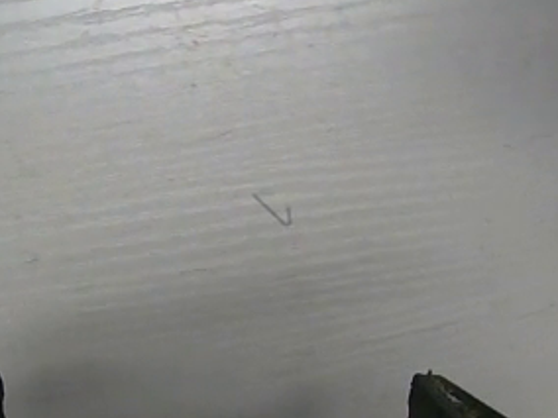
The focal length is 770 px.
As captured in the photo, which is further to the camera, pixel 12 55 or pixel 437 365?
pixel 437 365

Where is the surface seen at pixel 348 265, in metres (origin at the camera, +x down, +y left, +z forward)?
(0.015, -0.018, 0.208)

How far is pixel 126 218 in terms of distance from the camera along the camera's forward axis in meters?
0.200

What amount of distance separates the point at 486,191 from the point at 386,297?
0.038 metres

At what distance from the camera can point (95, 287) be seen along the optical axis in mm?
201

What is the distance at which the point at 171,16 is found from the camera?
0.197m

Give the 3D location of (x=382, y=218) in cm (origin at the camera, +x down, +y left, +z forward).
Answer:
(0.3, -2.7, 20.7)

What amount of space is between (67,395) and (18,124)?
7.3 cm

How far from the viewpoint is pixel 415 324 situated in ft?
0.693

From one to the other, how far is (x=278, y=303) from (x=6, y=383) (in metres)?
0.077

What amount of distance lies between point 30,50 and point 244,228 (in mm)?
70

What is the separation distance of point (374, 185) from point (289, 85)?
34 millimetres

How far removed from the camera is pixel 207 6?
19.7cm

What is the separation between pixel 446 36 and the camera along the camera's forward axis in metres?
0.205

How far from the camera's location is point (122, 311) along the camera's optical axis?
0.202 meters

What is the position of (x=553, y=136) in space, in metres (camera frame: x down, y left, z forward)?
(-0.018, -0.072, 0.210)

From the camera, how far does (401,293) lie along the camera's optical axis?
0.210m

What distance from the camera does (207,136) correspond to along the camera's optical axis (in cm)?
20.0

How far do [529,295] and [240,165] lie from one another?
0.087m
